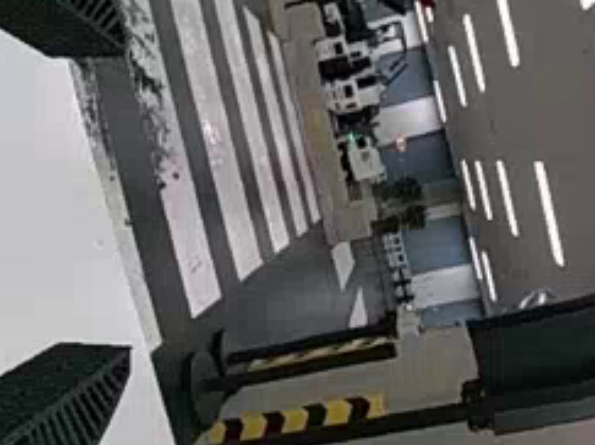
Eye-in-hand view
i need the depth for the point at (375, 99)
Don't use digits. nine hundred ninety-one centimetres
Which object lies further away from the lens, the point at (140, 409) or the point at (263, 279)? the point at (263, 279)
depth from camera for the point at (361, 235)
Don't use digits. six hundred seventy-two centimetres
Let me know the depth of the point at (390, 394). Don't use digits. two hundred forty-three centimetres
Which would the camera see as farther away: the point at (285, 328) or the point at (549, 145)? the point at (549, 145)
